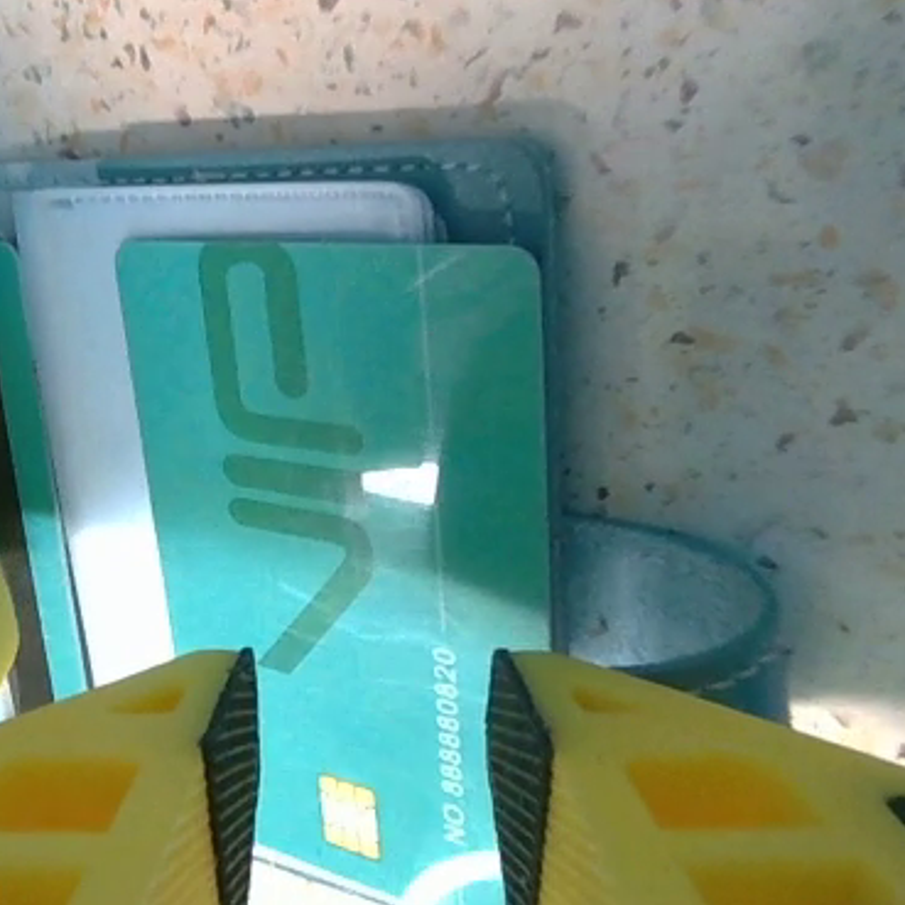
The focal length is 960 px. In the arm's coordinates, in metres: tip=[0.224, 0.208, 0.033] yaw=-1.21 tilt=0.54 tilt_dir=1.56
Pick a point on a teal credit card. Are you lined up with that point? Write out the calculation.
Teal credit card: at (342, 445)
Spot straight below the gripper: (449, 611)
Offset right in the image ≈ -0.013 m
Offset up in the image ≈ 0.018 m
Image right, in the arm's axes = (cos(yaw), sin(yaw)) = (cos(-1.21), sin(-1.21)) = (0.353, -0.936)
Image up, in the arm's axes = (-sin(yaw), cos(yaw)) = (0.936, 0.353)
Move = offset right × image right + offset up × image up = -0.013 × (0.353, -0.936) + 0.018 × (0.936, 0.353) = (0.012, 0.019) m
New position = tip + move = (0.224, 0.208) + (0.012, 0.019) = (0.236, 0.227) m
Length of the move = √(0.012² + 0.019²) = 0.022 m
Lined up (within 0.02 m)? 0.022 ≥ 0.02, so no
